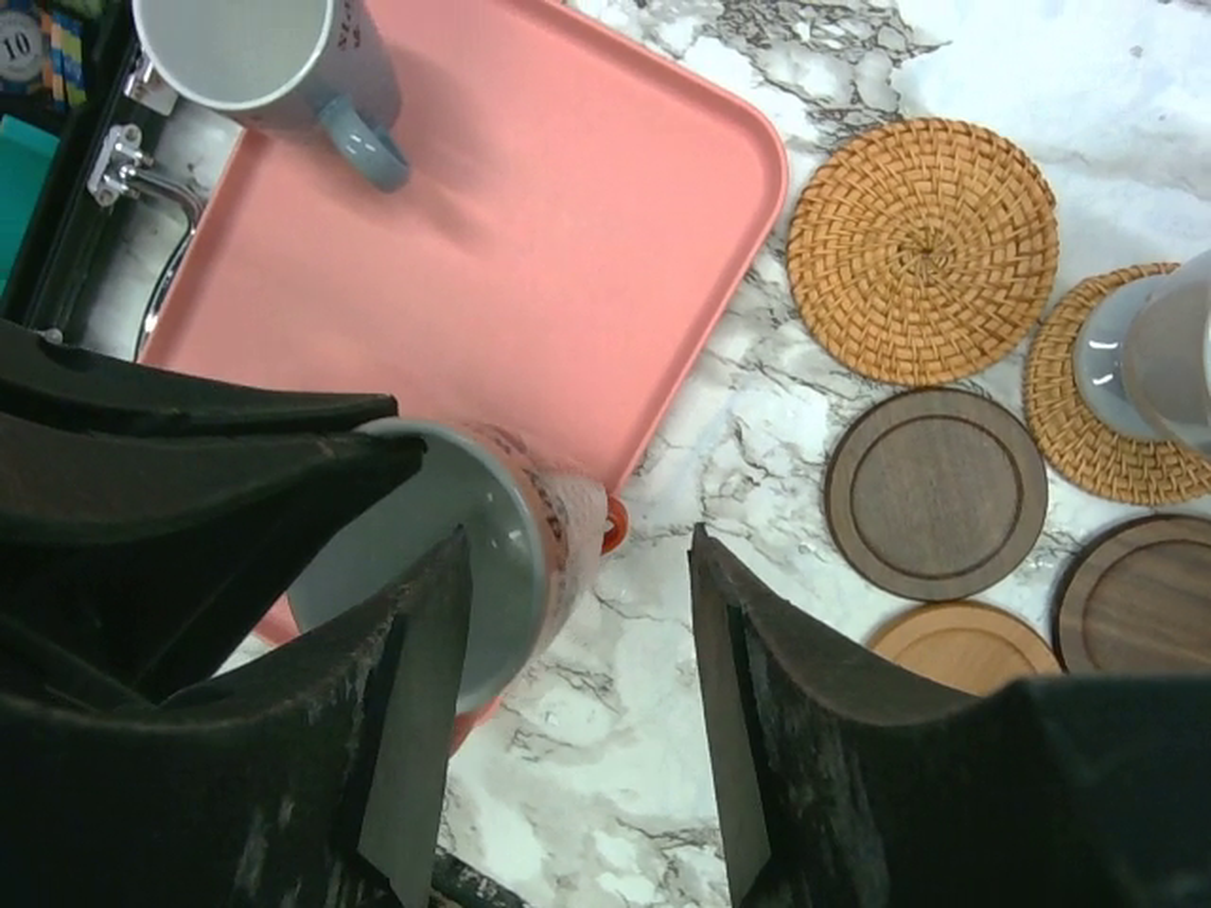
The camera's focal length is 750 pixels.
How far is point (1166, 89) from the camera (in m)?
0.29
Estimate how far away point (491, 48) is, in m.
0.32
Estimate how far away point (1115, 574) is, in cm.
30.2
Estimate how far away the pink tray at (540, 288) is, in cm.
33.0
